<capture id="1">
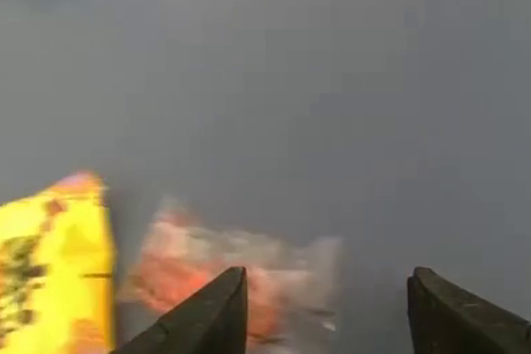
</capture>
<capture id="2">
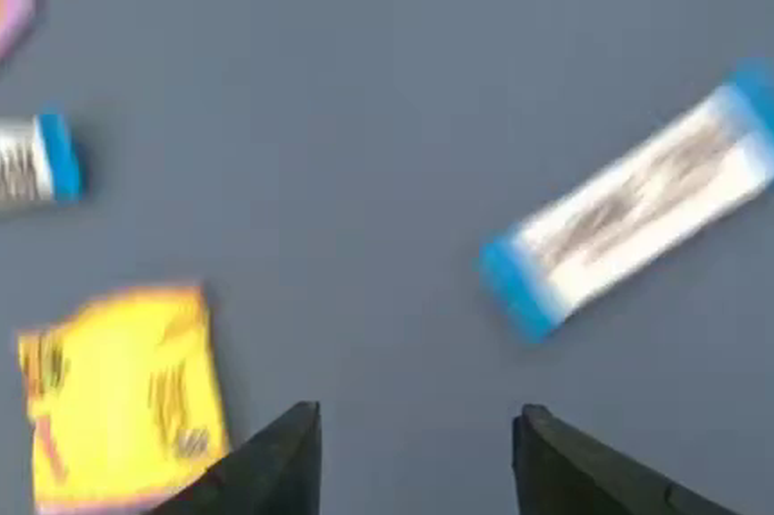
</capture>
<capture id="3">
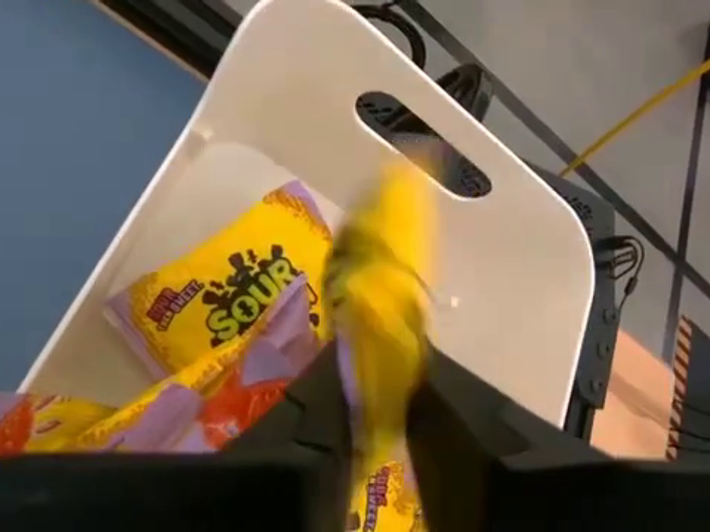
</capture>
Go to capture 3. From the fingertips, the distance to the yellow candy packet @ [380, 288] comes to 33 millimetres.
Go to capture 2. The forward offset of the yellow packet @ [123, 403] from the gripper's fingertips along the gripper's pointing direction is 84 millimetres.
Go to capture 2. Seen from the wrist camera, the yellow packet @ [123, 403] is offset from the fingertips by 96 millimetres to the left.
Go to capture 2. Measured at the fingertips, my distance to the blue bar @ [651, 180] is 110 millimetres.
